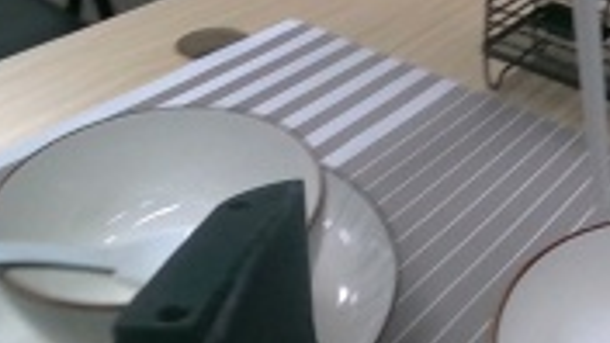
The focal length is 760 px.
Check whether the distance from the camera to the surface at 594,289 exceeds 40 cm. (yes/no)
no
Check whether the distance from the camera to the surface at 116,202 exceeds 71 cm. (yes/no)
no
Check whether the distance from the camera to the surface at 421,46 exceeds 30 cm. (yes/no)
yes
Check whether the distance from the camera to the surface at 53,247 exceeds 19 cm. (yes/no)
yes
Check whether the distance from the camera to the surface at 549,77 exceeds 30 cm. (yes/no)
yes
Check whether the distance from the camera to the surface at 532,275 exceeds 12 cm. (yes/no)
yes
